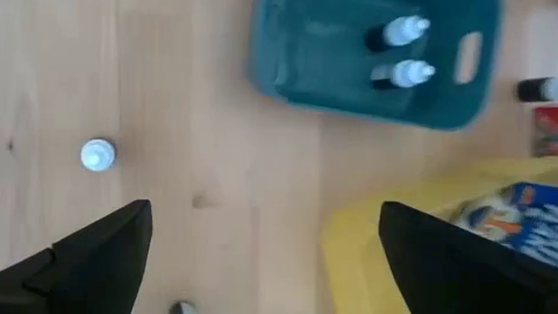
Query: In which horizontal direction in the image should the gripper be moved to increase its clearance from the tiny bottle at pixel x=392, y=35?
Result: left
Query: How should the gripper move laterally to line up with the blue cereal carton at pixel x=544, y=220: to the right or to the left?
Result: right
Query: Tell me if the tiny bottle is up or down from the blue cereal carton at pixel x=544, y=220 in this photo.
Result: up
